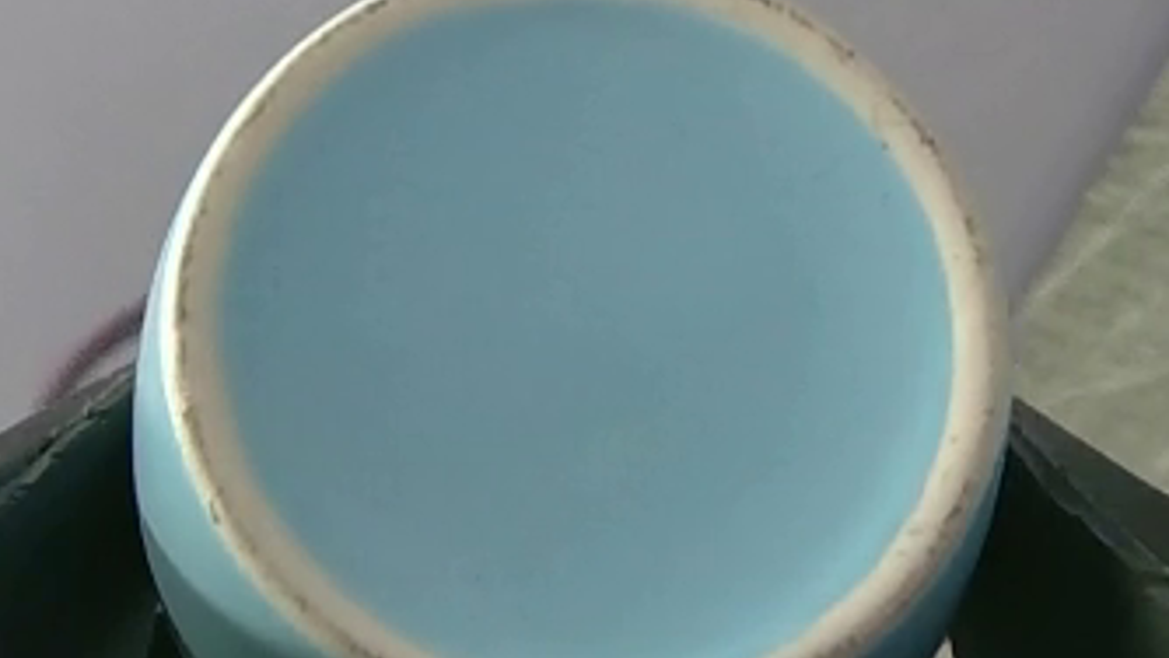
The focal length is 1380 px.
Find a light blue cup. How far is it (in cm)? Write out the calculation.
Position in the image: (579, 362)
Endpoints: (155, 287), (971, 560)
Size in pixels = sqrt((971 - 155)**2 + (560 - 287)**2) = 860 px
Physical size ~ 5.7 cm
Depth = focal length * physical size / size in pixels = 1380 * 5.7 / 860 = 9.1 cm
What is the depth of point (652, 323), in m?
0.091
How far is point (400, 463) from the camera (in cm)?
8.7
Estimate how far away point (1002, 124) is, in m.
0.686
